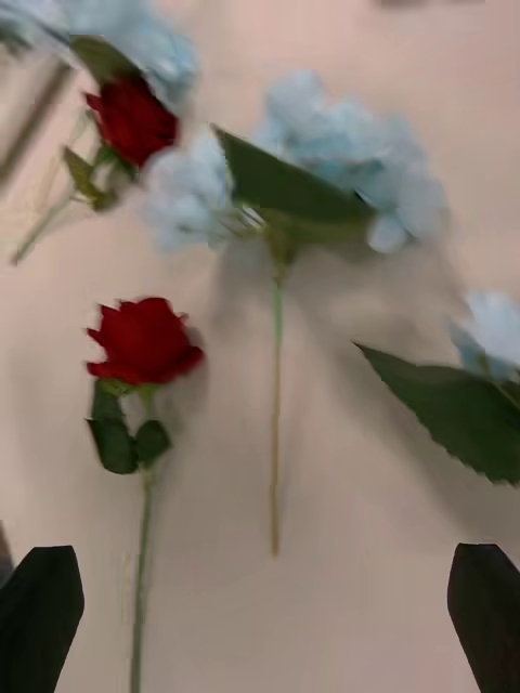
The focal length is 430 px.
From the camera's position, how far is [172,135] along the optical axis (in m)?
0.39

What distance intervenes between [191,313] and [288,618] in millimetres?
216

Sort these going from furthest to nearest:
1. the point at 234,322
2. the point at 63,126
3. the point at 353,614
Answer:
the point at 63,126 → the point at 234,322 → the point at 353,614

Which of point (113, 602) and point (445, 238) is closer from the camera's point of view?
point (445, 238)

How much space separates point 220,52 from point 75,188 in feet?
0.70

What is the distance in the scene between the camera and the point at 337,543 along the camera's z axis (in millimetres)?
236

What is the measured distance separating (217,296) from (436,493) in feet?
0.65

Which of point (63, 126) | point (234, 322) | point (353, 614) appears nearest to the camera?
point (353, 614)

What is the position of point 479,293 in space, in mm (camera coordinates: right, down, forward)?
(116, -28, 218)

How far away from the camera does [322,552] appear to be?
9.45 inches

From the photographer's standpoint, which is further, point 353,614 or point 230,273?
point 230,273

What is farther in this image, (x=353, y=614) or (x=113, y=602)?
(x=113, y=602)

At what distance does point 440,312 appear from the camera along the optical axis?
231mm

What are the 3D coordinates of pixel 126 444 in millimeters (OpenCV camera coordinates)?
(-95, 72, 316)

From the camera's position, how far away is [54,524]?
0.38 meters

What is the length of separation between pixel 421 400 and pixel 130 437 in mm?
216

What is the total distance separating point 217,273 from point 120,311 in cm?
7.9

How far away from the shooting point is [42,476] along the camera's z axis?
0.40m

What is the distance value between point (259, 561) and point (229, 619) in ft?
0.14

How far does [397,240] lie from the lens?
24.3 centimetres

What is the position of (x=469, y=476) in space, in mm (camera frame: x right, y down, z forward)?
(106, 63, 208)

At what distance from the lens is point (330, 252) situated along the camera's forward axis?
27.6cm

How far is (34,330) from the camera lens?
0.46 m
